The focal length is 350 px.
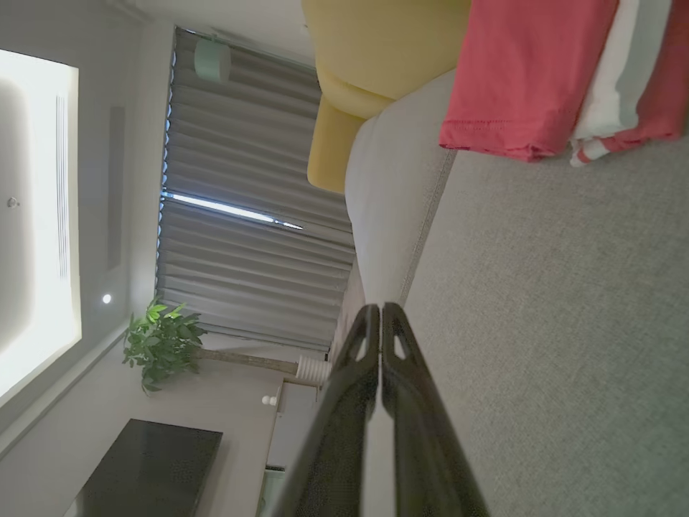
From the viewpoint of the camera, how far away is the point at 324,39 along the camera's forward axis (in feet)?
3.102

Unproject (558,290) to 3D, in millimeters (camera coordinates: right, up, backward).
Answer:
(109, -16, -170)

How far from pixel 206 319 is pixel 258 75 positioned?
256.7cm

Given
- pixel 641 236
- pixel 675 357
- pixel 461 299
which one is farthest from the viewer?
pixel 461 299

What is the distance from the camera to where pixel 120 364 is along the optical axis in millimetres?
3350

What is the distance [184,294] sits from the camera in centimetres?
400.7

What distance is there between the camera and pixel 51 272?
2995 millimetres

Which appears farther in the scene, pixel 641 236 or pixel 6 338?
pixel 6 338

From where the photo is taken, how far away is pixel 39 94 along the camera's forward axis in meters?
2.506

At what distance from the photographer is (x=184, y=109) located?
11.241ft

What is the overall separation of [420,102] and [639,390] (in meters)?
0.733

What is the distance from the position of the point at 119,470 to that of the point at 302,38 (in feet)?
9.904

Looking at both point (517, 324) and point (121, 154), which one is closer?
point (517, 324)

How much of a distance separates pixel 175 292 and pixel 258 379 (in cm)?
135.4

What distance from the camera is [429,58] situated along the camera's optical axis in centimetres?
70.7

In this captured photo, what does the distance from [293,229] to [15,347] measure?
94.90 inches

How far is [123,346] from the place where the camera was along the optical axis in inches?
141.37

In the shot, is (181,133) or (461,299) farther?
(181,133)

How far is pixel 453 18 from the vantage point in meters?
0.510

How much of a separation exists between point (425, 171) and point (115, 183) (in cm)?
357.8

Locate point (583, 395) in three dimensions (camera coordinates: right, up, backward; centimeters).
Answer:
(10.4, -5.9, -14.0)

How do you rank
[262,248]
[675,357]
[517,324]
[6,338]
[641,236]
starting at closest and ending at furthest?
[675,357]
[641,236]
[517,324]
[6,338]
[262,248]

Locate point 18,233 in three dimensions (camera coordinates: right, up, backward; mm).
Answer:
(-2259, 168, -2599)
